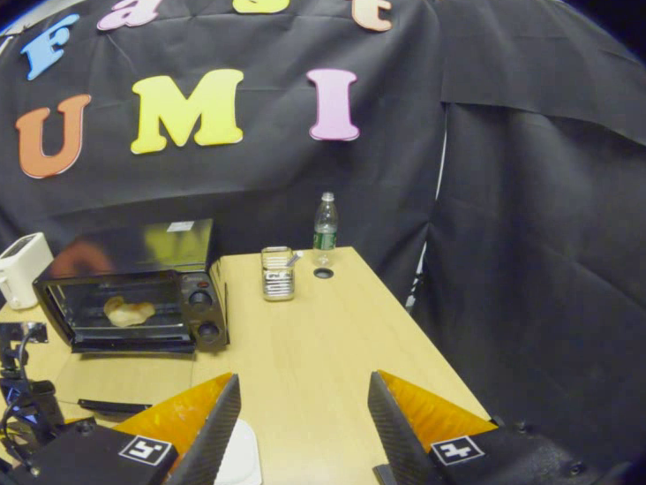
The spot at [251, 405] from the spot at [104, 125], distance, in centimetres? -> 92.8 cm
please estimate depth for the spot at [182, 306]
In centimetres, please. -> 41.3 cm
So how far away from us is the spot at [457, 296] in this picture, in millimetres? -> 1017 mm
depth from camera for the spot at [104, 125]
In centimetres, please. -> 60.0 cm
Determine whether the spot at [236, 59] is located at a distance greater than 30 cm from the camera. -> Yes
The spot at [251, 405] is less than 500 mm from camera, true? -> Yes
